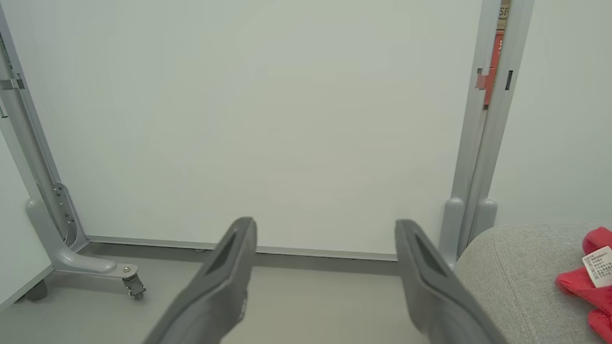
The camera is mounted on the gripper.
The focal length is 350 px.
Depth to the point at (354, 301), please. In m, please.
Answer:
0.777 m
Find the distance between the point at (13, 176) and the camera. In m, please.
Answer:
0.727 m
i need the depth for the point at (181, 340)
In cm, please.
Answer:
6.8 cm
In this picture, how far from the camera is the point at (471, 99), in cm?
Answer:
66.1 cm
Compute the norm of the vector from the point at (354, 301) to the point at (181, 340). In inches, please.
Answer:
30.3 in
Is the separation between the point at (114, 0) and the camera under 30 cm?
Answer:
Nope
